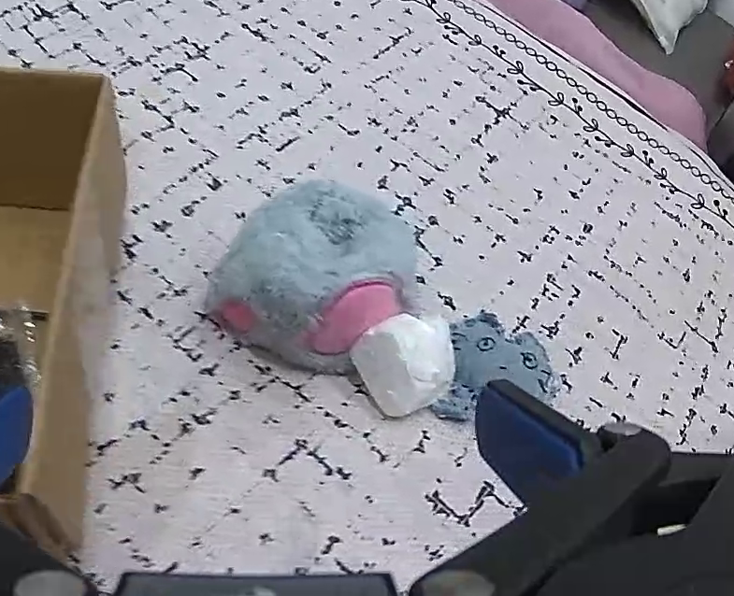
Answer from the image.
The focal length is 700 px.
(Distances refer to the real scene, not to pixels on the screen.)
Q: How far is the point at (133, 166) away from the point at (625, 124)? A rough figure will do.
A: That's roughly 38 cm.
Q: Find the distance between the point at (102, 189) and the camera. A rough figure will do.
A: 26 cm from the camera.
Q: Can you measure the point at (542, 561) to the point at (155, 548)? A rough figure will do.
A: About 22 cm apart.
